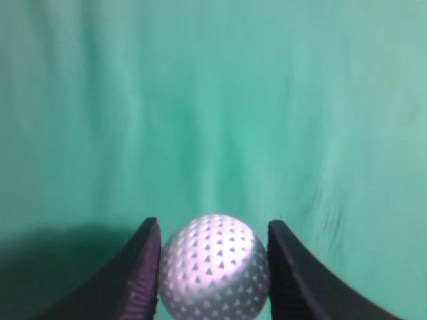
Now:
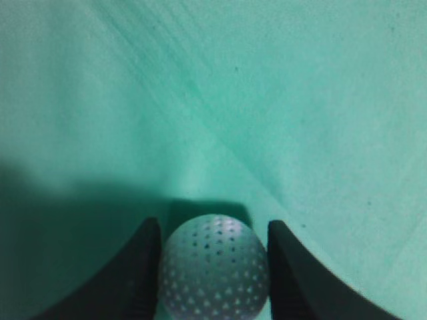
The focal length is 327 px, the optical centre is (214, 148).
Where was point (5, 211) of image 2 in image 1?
out of view
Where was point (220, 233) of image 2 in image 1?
moved
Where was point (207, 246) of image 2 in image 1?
moved
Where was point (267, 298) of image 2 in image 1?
on the gripper
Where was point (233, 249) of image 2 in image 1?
moved
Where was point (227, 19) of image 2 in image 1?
out of view
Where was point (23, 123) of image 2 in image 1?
out of view
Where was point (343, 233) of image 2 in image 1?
out of view
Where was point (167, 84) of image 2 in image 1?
out of view
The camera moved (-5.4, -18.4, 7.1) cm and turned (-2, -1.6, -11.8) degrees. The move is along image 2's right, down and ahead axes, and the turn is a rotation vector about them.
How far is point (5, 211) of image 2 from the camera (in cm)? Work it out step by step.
Same point in image 1: out of view, so can't triangulate
Depth by eye ≈ 15.2 cm
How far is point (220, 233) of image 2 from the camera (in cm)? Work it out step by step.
Same point in image 1: it moved, so can't triangulate
Depth by eye ≈ 11.4 cm
